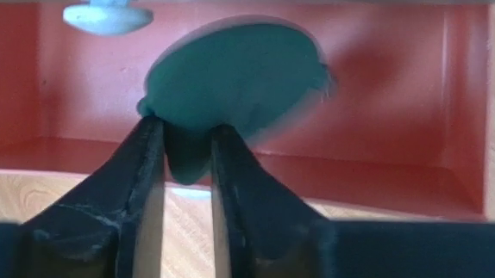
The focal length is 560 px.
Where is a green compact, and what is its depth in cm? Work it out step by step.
Position in the image: (237, 78)
Endpoints: (166, 124), (307, 35)
Size in the image = √((307 - 166)² + (124 - 35)²) = 167 px
Actual size ≈ 4.1 cm
Depth = focal length × actual size / size in the image = 560 × 4.1 / 167 = 13.7 cm
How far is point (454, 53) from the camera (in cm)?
24.6
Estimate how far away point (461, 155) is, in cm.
23.7
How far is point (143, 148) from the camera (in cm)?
12.0
